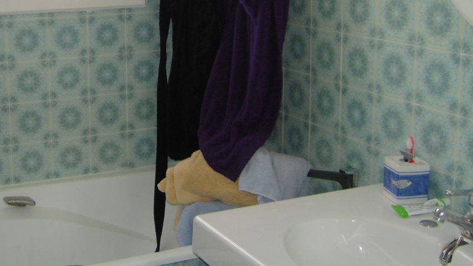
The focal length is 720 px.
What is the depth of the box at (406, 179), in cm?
182.3
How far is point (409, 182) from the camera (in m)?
1.783
